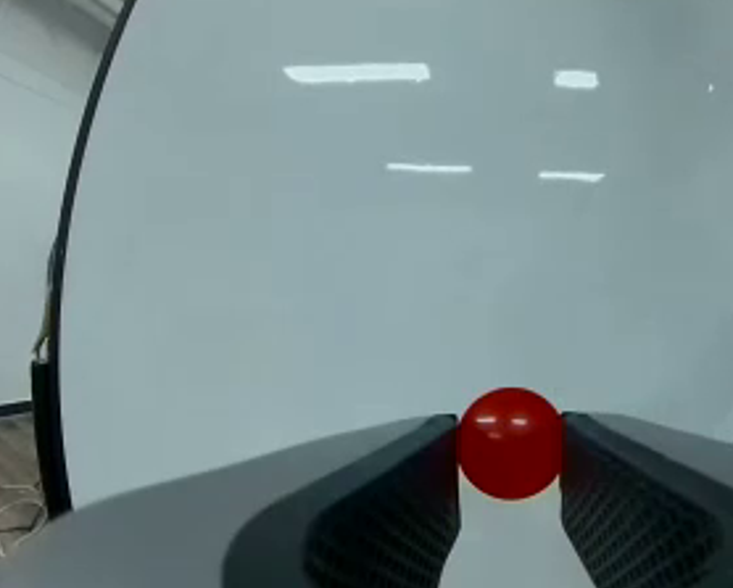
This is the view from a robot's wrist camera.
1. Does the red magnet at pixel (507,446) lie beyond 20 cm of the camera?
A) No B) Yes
A) No
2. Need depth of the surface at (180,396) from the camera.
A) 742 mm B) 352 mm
B) 352 mm
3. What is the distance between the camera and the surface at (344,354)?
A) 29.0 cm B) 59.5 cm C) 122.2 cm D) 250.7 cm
A) 29.0 cm
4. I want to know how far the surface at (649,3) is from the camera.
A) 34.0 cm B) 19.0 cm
B) 19.0 cm
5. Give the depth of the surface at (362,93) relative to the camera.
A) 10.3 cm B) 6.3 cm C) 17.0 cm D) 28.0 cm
D) 28.0 cm
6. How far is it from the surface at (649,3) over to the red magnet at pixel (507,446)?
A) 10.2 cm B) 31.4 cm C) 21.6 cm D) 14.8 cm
B) 31.4 cm
